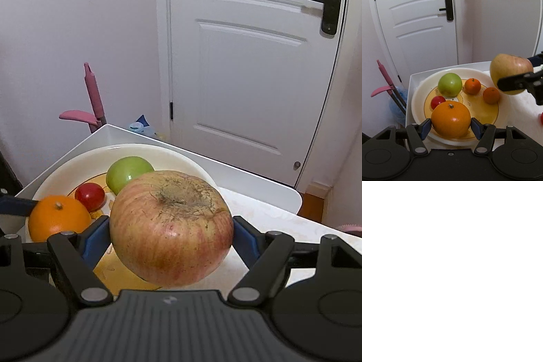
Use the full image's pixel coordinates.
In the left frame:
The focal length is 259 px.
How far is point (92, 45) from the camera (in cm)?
85.3
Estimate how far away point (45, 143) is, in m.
0.819
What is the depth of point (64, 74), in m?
0.791
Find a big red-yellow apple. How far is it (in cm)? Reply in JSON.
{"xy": [171, 226], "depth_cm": 10.8}
